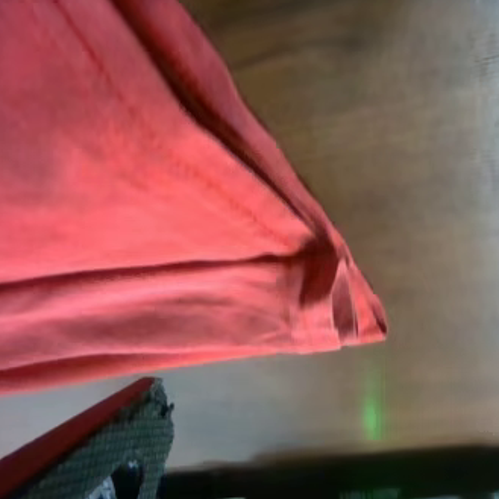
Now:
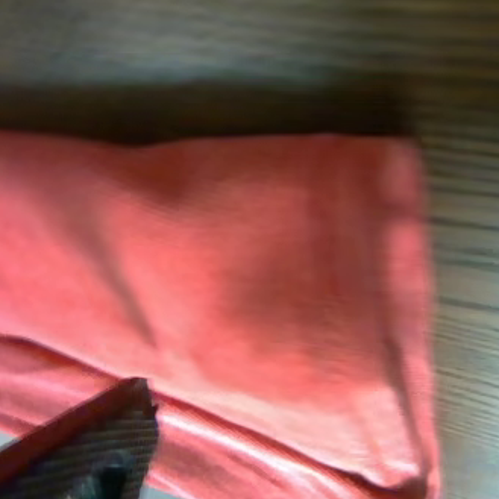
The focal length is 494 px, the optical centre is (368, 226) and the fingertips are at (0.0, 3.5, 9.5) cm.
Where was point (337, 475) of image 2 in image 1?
[252, 263]
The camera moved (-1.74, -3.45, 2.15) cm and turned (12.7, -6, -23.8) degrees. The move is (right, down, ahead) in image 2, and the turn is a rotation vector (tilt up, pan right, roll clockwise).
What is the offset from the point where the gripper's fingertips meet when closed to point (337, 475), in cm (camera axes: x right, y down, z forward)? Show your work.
Same point in image 1: (252, 263)
Lens distortion: small
With the camera's turn undone = (252, 263) rotated by (-12.7, 6, 23.8) degrees = (274, 331)
Shift in y = 331 - 475 = -144 px
Pixels from centre = 331 - 226 = 105 px
Depth = (focal length × move down - pixels from centre × move ahead) / shift = (494 × (-3.45) - 105 × 2.15) / (-144) = (-1704.3 - 225.75) / (-144) = -1930.05 / (-144) = 13.4 cm
Right of the camera = (x - centre x) × depth / focal length = (337 - 368) × 13.4 / 494 = -0.8 cm
Down from the camera = (y - centre y) × depth / focal length = (475 - 226) × 13.4 / 494 = 6.8 cm
Offset = (right, down, depth) - fingertips = (-0.8, 6.8, 13.4) - (0.0, 3.5, 9.5) = (-0.8, 3.3, 3.9) cm
Between the fingers? no
